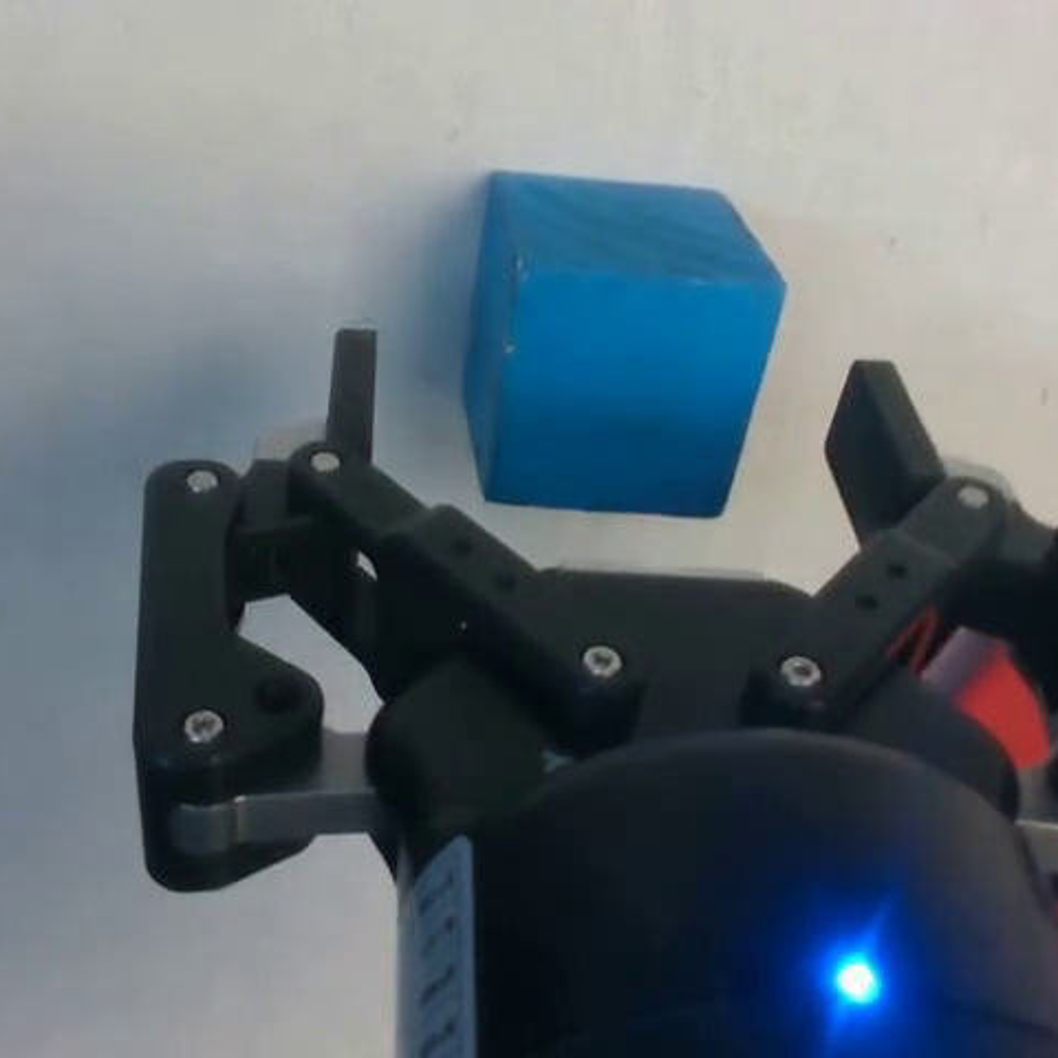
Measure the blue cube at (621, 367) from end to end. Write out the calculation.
Real size ≈ 6.7 cm
Opposite edges: (609, 509), (637, 186)
Size in the image = √((637 - 609)² + (509 - 186)²) = 324 px
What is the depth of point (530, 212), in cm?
25.5
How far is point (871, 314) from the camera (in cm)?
29.8
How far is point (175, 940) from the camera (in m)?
0.396
